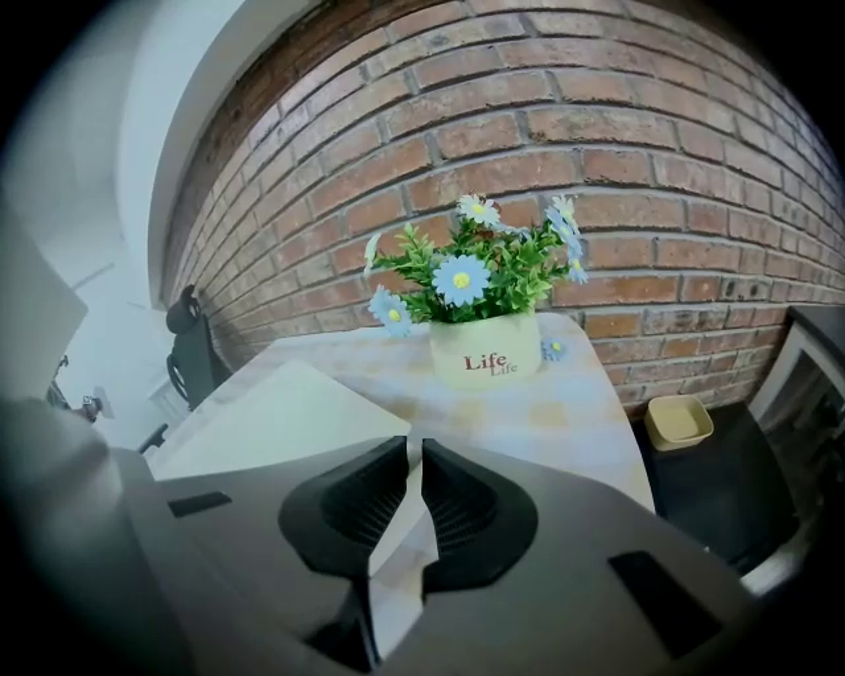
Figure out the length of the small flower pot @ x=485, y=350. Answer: Roughly 11.2 centimeters
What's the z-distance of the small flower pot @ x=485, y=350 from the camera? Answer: Roughly 17.6 centimeters
